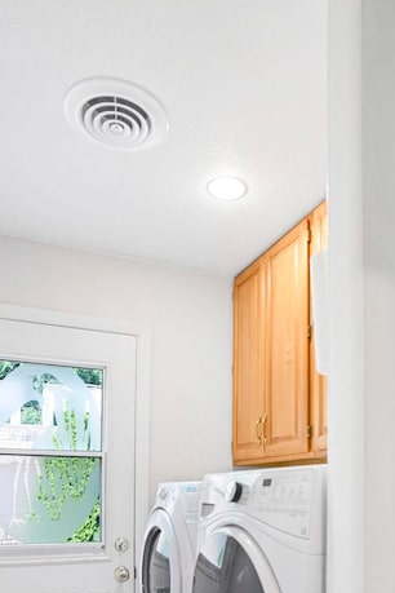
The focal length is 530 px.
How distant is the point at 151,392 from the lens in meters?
2.60

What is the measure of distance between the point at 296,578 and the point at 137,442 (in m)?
1.56

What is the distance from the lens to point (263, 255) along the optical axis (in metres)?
2.58

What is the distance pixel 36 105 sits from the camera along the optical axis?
69.7 inches

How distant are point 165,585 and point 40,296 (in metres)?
1.41

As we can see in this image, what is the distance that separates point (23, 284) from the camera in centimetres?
258

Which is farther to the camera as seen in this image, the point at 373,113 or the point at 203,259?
the point at 203,259

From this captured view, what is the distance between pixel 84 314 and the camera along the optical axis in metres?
2.61

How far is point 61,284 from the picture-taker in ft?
8.63

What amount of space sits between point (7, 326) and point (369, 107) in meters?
1.86

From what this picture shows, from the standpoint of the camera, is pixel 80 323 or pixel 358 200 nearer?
pixel 358 200

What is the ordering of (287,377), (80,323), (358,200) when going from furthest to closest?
(80,323), (287,377), (358,200)

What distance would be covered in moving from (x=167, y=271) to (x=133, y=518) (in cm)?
123

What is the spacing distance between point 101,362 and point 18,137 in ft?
3.31

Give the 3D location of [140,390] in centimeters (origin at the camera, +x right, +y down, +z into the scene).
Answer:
(-27, 47, 257)

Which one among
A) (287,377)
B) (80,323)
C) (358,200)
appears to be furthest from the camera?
(80,323)

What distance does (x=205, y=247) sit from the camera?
2.60 meters

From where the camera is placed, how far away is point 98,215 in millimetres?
2376

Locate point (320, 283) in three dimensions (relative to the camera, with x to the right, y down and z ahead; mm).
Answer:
(281, -21, 1218)

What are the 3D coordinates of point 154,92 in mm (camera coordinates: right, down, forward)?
(-107, -537, 1680)

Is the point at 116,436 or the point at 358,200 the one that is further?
the point at 116,436

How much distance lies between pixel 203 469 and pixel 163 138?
1.52 meters

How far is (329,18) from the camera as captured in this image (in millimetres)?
1247
